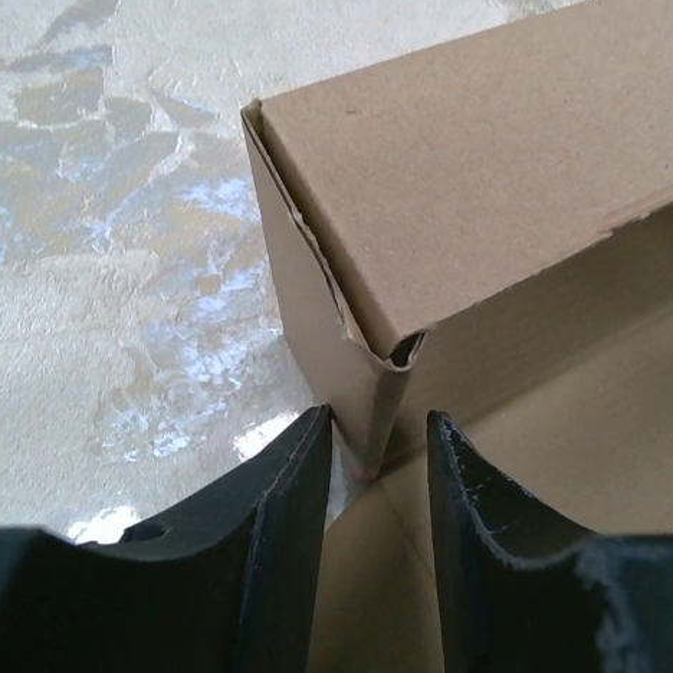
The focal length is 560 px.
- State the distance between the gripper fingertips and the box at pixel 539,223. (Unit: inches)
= 3.0
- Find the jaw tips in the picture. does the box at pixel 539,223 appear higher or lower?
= higher
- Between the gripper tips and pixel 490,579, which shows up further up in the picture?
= the gripper tips
